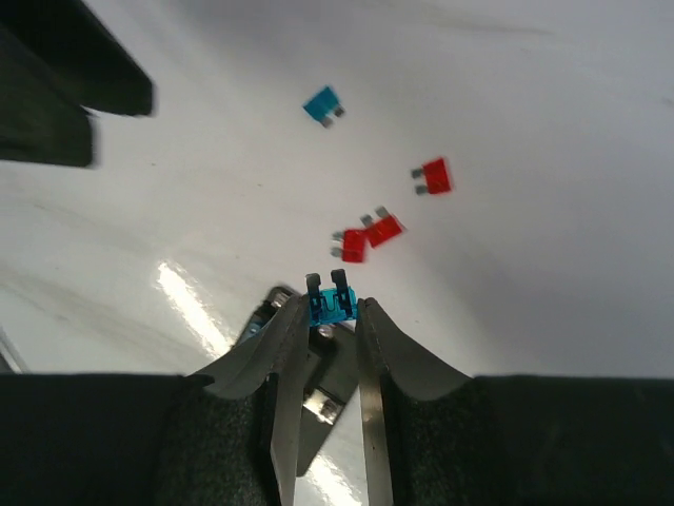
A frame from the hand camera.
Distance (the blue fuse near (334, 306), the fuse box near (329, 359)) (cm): 8.6
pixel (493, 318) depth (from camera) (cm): 21.9
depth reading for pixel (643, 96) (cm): 20.9
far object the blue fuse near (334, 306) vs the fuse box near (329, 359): fuse box
